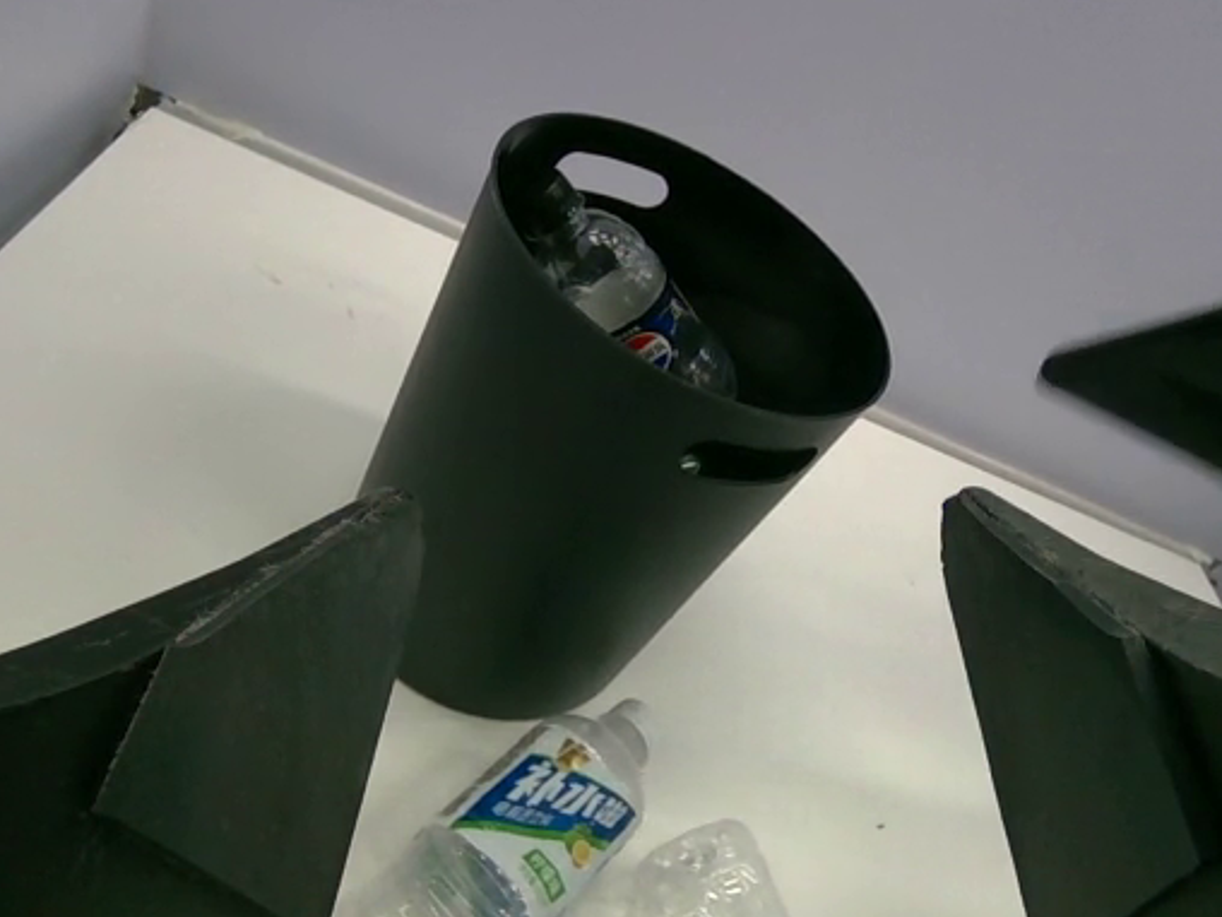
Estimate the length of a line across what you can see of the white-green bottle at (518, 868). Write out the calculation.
Physical size ≈ 6.1 cm
Edges: (456, 801), (562, 914)
Size in pixels = sqrt((562 - 456)^2 + (914 - 801)^2) = 155 px
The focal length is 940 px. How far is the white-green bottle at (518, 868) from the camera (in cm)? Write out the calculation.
Depth = focal length * physical size / size in pixels = 940 * 6.1 / 155 = 37.0 cm
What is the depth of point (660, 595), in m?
0.432
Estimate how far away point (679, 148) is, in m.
0.471
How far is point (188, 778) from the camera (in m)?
0.085
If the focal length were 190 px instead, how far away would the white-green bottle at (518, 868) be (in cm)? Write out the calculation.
Depth = focal length * physical size / size in pixels = 190 * 6.1 / 155 = 7.5 cm
